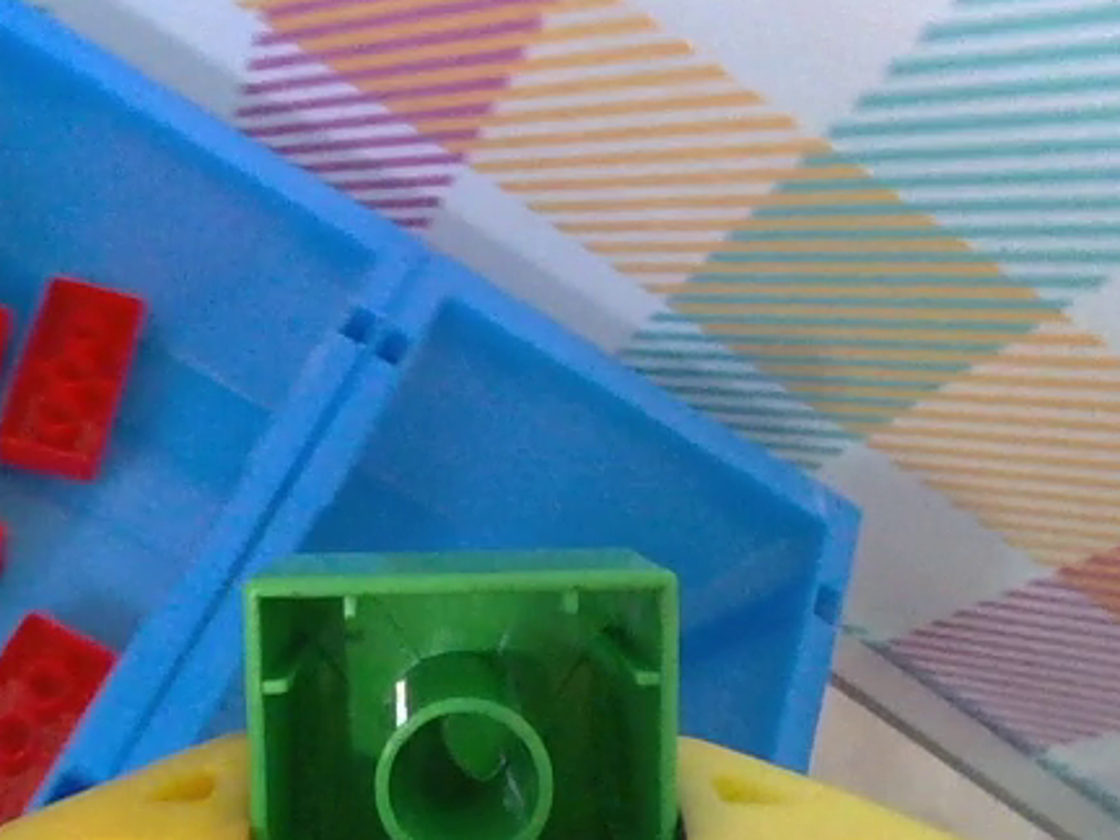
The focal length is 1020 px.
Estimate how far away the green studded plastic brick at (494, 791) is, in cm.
7.5
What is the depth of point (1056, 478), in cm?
34.3
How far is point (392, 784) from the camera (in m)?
0.076
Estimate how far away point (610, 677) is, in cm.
8.3
